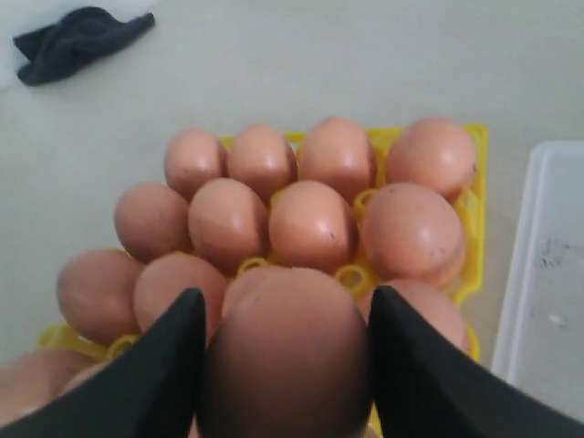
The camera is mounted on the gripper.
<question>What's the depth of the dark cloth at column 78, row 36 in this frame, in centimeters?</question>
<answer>63.8cm.</answer>
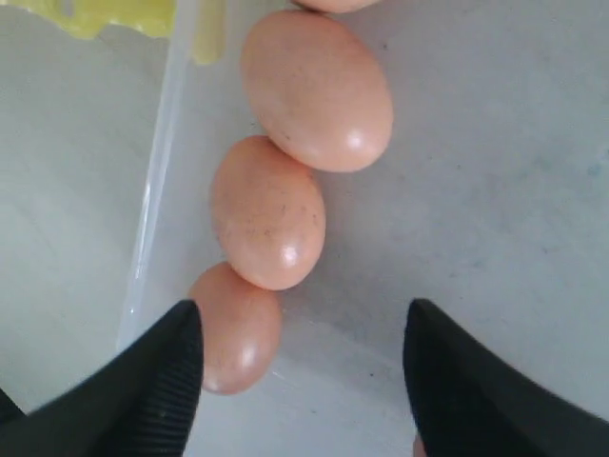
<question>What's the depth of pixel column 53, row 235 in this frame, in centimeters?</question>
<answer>26.0cm.</answer>
